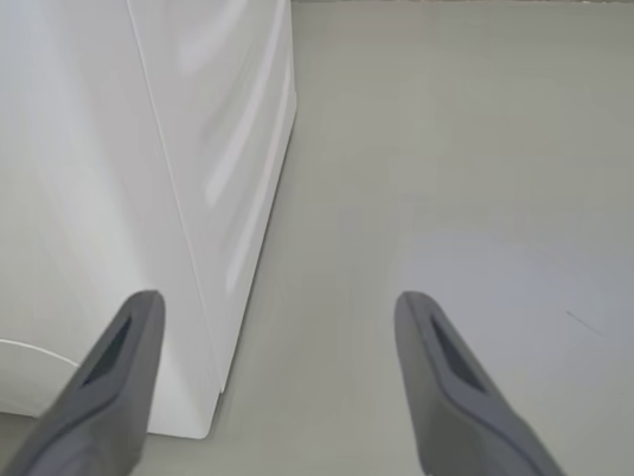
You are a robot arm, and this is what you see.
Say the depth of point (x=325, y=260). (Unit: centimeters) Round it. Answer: ~52 cm
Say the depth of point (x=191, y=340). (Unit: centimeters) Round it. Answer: ~34 cm
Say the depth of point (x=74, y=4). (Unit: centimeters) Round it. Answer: ~18 cm
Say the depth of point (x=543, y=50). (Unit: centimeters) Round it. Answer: ~75 cm
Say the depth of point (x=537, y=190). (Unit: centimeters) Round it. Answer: ~58 cm
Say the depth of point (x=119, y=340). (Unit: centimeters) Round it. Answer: ~9 cm
